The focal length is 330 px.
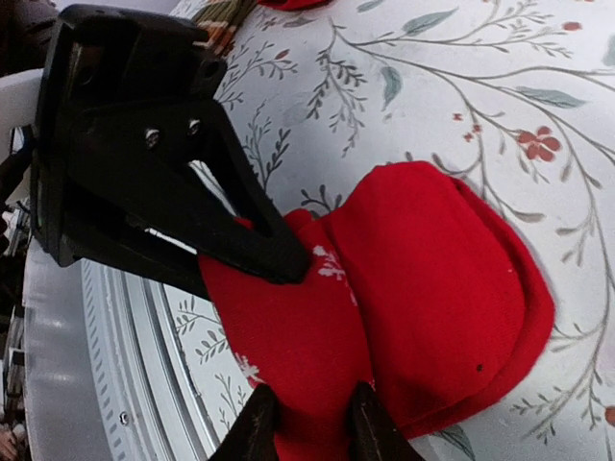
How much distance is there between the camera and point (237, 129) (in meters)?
0.192

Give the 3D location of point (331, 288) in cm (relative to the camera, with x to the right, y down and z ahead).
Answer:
(0.7, 1.9, 10.3)

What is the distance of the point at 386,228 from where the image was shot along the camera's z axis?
109 millimetres

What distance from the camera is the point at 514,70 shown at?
10.3cm

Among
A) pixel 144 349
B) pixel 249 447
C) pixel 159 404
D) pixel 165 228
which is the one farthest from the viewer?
pixel 144 349

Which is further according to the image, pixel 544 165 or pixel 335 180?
pixel 335 180

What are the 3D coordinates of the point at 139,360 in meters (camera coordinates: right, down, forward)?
(-0.111, 0.086, 0.183)

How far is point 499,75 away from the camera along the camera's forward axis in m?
0.107

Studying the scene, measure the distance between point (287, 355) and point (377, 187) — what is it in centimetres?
6.6

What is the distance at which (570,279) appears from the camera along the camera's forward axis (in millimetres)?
76

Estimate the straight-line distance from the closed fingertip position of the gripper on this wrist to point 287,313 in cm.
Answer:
2.8

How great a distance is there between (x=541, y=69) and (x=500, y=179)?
0.053 meters

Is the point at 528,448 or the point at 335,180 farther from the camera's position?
the point at 335,180

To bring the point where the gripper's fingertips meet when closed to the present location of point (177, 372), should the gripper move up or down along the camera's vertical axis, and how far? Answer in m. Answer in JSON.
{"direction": "down", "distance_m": 0.027}

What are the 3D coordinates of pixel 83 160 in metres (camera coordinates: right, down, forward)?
(-0.062, -0.018, 0.073)

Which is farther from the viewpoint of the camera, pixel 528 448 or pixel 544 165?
pixel 544 165

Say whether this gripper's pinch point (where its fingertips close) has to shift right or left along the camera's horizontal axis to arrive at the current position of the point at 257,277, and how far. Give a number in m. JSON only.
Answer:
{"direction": "left", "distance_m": 0.017}

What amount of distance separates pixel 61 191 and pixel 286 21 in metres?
0.197

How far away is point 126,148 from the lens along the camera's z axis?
0.248 ft

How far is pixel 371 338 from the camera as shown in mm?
101

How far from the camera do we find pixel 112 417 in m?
0.184

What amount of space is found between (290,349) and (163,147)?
7.5cm

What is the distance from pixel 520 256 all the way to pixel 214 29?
279 millimetres

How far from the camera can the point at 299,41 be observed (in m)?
0.188

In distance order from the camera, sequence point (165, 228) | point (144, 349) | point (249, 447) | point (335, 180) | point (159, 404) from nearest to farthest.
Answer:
point (249, 447) → point (165, 228) → point (335, 180) → point (159, 404) → point (144, 349)

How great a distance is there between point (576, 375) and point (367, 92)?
0.460 ft

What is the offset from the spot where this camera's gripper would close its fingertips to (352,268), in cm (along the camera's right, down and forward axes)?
(1.4, -3.8, 1.9)
